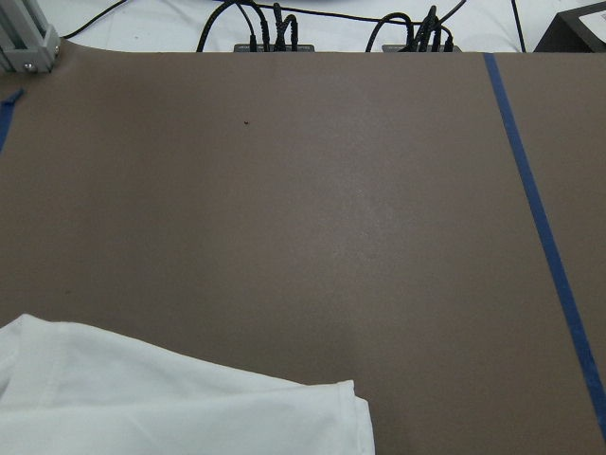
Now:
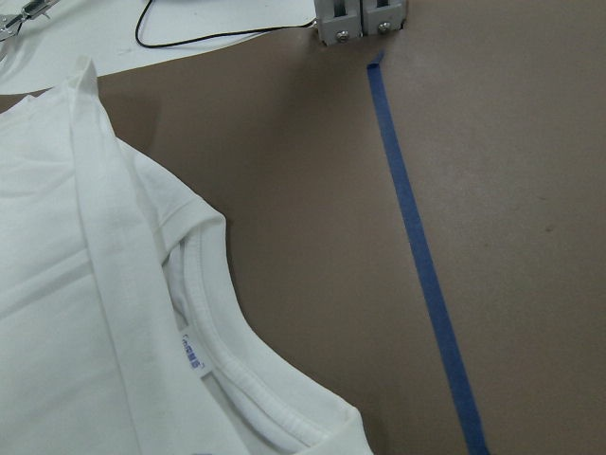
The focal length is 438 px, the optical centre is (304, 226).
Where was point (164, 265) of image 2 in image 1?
out of view
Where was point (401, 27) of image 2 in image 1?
[48, 71]
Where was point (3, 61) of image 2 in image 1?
out of view
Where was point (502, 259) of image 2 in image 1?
[11, 312]
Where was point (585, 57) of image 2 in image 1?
[193, 134]
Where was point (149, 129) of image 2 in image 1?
out of view
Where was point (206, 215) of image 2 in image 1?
out of view
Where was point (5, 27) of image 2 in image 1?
out of view
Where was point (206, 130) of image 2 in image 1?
out of view
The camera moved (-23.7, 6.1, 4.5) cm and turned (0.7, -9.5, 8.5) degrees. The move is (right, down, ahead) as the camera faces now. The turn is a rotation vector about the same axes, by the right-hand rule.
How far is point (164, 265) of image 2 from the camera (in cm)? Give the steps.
In image 1: out of view, so can't triangulate
Estimated depth ≈ 28.4 cm
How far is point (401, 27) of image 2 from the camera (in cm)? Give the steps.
In image 1: (48, 71)
Lens distortion: small
Corrected for the turn = (48, 71) rotated by (-0.7, 9.5, -8.5) degrees = (121, 120)
Shift in x = 121 - 401 = -280 px
Pixels from centre = 121 - 304 = -183 px
Depth = (focal length * move right - pixels from centre * move ahead) / shift = (438 * (-23.7) - (-183) * 4.5) / (-280) = (-10380.6 - (-823.5)) / (-280) = -9557.1 / (-280) = 34.1 cm
